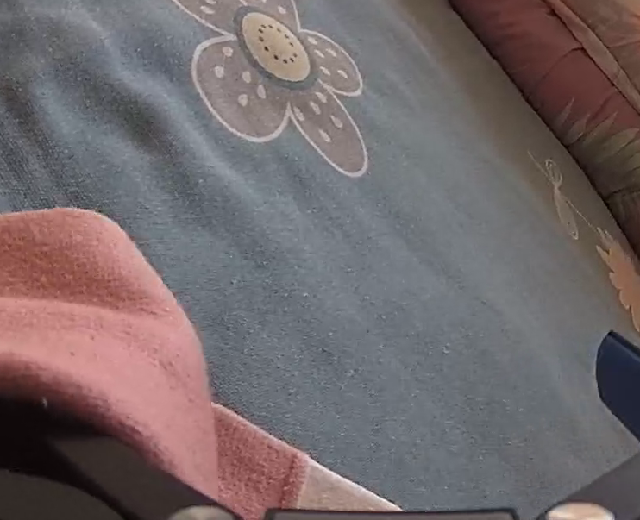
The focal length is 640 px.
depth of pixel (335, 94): 0.388 metres
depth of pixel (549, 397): 0.380 metres
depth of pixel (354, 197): 0.346 metres
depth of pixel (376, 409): 0.271 metres
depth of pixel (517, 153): 0.591 metres
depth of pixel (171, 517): 0.067 metres
